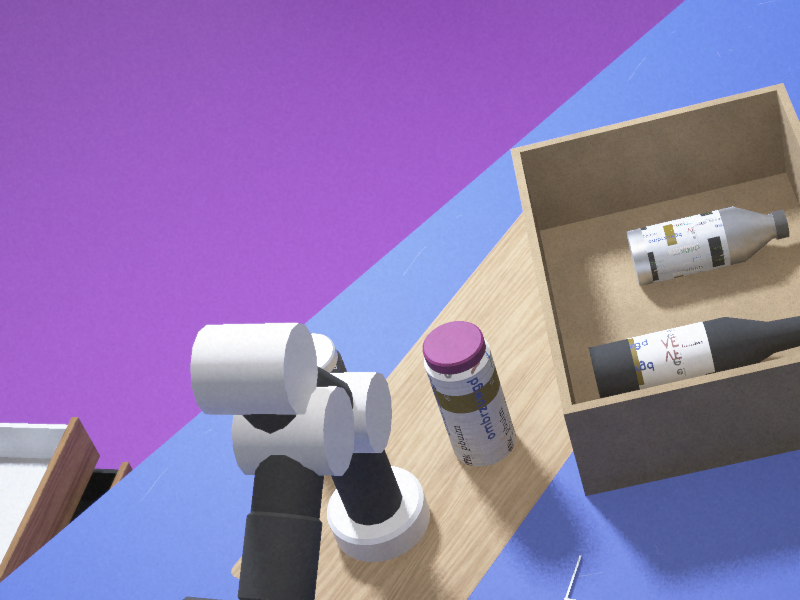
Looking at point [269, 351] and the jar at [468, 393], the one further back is the jar at [468, 393].
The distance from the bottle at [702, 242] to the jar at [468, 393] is 0.33 m.
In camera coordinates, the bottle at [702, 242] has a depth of 1.74 m.
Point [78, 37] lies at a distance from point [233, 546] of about 2.78 m.
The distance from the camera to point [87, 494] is 2.71 m.
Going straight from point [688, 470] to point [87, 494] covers 1.38 m.
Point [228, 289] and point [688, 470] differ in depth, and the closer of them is point [688, 470].
